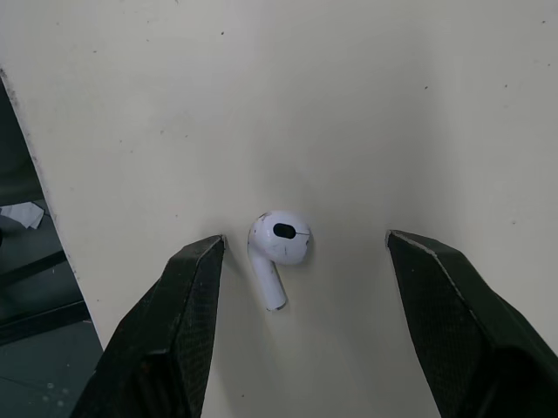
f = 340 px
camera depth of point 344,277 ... 4.3 in
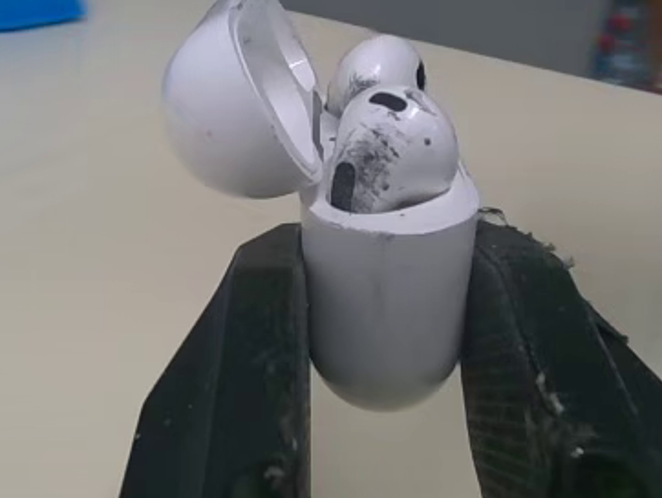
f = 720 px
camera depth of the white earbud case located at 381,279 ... 3.0 in
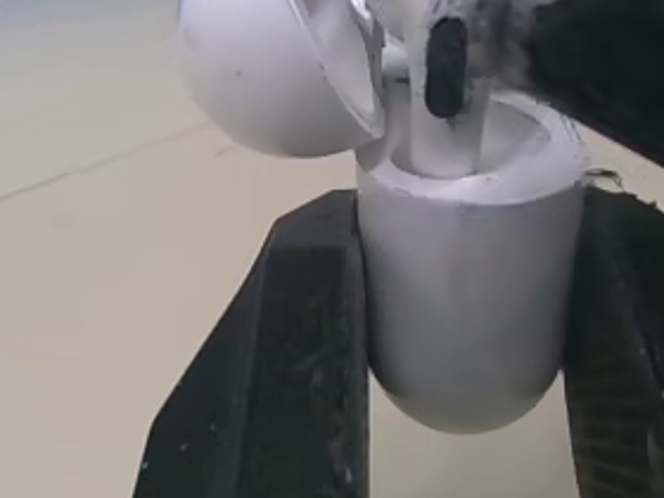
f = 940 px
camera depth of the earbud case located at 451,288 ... 3.0 in
